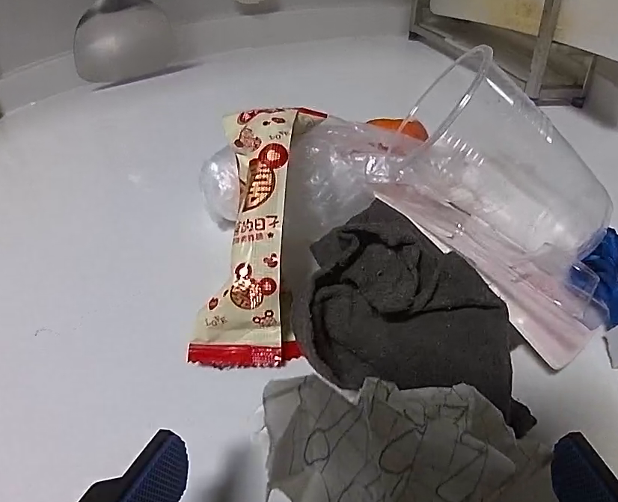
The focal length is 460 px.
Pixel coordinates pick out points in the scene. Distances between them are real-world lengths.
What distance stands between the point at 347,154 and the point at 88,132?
0.785 ft

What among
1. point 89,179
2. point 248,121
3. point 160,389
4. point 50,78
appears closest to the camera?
point 160,389

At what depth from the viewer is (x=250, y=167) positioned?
172mm

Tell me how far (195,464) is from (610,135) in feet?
1.319

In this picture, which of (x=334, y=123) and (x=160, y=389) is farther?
(x=334, y=123)

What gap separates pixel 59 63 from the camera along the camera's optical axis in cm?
39.8

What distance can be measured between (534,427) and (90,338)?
181 millimetres

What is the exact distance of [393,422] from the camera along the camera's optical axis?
0.084m

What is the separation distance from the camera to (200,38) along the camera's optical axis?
443 millimetres

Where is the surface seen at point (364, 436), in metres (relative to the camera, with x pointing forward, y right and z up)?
(0.083, 0.010, -0.036)

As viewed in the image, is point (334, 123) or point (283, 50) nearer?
point (334, 123)

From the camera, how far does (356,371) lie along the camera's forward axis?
14.0 cm

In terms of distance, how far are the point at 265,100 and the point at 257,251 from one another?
23.2cm

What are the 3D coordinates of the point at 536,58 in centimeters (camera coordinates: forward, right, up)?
(33.2, 18.6, 17.0)

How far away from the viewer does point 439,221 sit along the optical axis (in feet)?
0.648

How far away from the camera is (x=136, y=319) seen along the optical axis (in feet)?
0.610

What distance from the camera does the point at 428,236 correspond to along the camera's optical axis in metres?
0.187

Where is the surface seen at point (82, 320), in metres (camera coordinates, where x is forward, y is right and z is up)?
(0.187, -0.102, -0.028)

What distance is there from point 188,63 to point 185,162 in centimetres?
22.1

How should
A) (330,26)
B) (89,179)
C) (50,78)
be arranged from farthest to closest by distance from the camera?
(330,26) → (50,78) → (89,179)

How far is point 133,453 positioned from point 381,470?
0.100m

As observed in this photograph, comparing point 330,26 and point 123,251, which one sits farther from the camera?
point 330,26

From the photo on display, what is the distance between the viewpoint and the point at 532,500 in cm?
12.1
